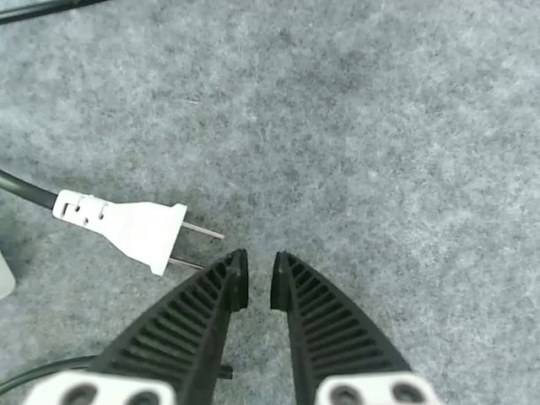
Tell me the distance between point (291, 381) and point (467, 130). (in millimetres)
approximately 116 millimetres

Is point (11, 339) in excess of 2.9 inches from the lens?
yes

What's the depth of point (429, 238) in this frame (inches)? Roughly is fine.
approximately 6 inches

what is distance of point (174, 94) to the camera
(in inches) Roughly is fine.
approximately 6 inches

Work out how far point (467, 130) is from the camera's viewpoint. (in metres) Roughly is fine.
approximately 0.15 metres

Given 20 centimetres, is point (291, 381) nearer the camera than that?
yes

